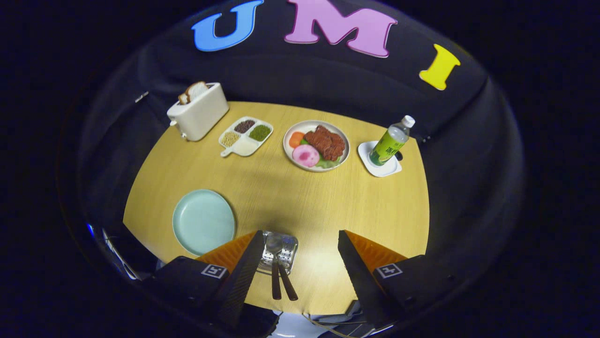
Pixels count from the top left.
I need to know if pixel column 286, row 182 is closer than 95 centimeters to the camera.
Yes

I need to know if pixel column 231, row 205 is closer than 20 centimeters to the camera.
No

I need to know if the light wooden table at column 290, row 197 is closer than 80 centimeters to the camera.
Yes

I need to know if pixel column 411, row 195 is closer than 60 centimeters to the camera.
Yes

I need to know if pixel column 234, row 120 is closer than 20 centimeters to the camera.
No

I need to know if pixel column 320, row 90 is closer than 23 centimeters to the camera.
No

